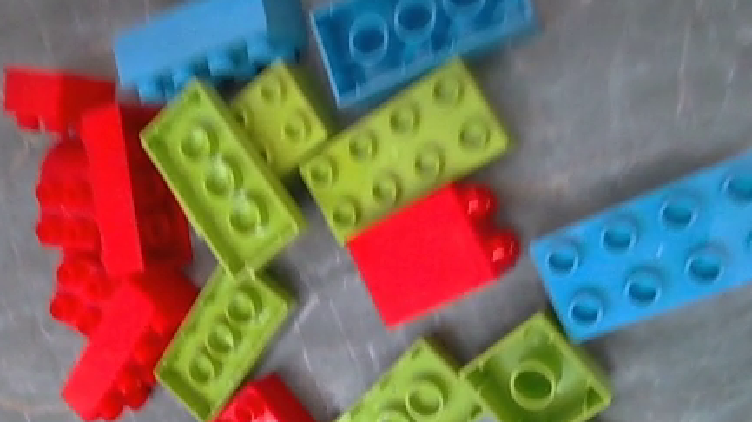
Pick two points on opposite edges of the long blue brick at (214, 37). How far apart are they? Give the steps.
Real span ≈ 7.0 cm
Edges: (119, 74), (301, 5)
Span in the image = √((301 - 119)² + (74 - 5)²) = 195 px
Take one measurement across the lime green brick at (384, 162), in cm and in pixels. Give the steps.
Real span ≈ 6.2 cm
Edges: (318, 203), (484, 102)
Span in the image = √((484 - 318)² + (203 - 102)²) = 194 px
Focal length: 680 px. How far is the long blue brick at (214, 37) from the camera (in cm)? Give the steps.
Depth = focal length · real span / span in the image = 680 · 7.0 / 195 = 24.4 cm
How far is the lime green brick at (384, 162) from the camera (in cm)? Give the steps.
Depth = focal length · real span / span in the image = 680 · 6.2 / 194 = 21.7 cm
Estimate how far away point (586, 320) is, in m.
0.196
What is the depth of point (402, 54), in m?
0.216
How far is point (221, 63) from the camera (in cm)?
23.3
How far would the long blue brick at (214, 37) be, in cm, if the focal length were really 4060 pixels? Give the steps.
Depth = focal length · real span / span in the image = 4060 · 7.0 / 195 = 145.7 cm
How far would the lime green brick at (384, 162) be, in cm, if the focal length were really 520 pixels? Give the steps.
Depth = focal length · real span / span in the image = 520 · 6.2 / 194 = 16.6 cm
